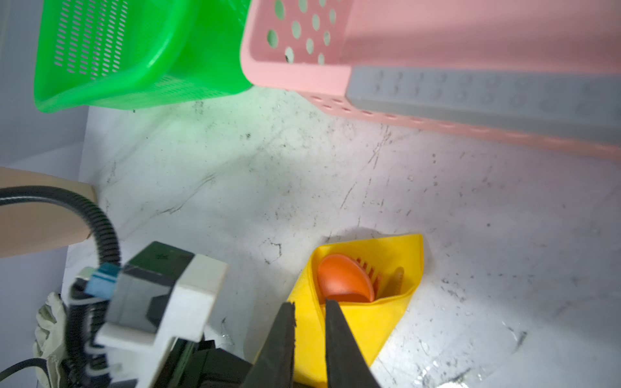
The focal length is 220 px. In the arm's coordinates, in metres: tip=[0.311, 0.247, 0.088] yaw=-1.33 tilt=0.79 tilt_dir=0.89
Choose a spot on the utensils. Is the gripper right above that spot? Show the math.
Utensils: pixel (349, 282)
Spot straight below the gripper: (347, 282)
Gap right in the picture ≈ 0.001 m
Gap up in the picture ≈ 0.000 m
Picture right, in the arm's axes = (cos(yaw), sin(yaw)) = (cos(-1.33), sin(-1.33)) = (0.238, -0.971)
Picture up, in the arm's axes = (-sin(yaw), cos(yaw)) = (0.971, 0.238)
Move = gap right × picture right + gap up × picture up = 0.001 × (0.238, -0.971) + 0.000 × (0.971, 0.238) = (0.000, -0.001) m
Target = tip + move = (0.311, 0.247) + (0.000, -0.001) = (0.311, 0.246) m
Distance to move = √(0.000² + (-0.001)²) = 0.001 m
Lined up (within 0.02 m)? 0.001 < 0.02, so yes
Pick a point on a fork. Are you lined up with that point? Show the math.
Fork: pixel (375, 282)
Spot straight below the gripper: (347, 282)
Gap right in the picture ≈ 0.015 m
Gap up in the picture ≈ -0.001 m
Picture right, in the arm's axes = (cos(yaw), sin(yaw)) = (cos(-1.33), sin(-1.33)) = (0.238, -0.971)
Picture up, in the arm's axes = (-sin(yaw), cos(yaw)) = (0.971, 0.238)
Move = gap right × picture right + gap up × picture up = 0.015 × (0.238, -0.971) + (-0.001) × (0.971, 0.238) = (0.003, -0.015) m
Target = tip + move = (0.311, 0.247) + (0.003, -0.015) = (0.314, 0.232) m
Distance to move = √(0.003² + (-0.015)²) = 0.015 m
Lined up (within 0.02 m)? 0.015 < 0.02, so yes
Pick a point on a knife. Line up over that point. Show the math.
Knife: pixel (398, 279)
Spot straight below the gripper: (347, 282)
Gap right in the picture ≈ 0.028 m
Gap up in the picture ≈ 0.001 m
Picture right, in the arm's axes = (cos(yaw), sin(yaw)) = (cos(-1.33), sin(-1.33)) = (0.238, -0.971)
Picture up, in the arm's axes = (-sin(yaw), cos(yaw)) = (0.971, 0.238)
Move = gap right × picture right + gap up × picture up = 0.028 × (0.238, -0.971) + 0.001 × (0.971, 0.238) = (0.008, -0.027) m
Target = tip + move = (0.311, 0.247) + (0.008, -0.027) = (0.319, 0.220) m
Distance to move = √(0.008² + (-0.027)²) = 0.028 m
Lined up before the move (within 0.02 m)? 0.028 ≥ 0.02, so no
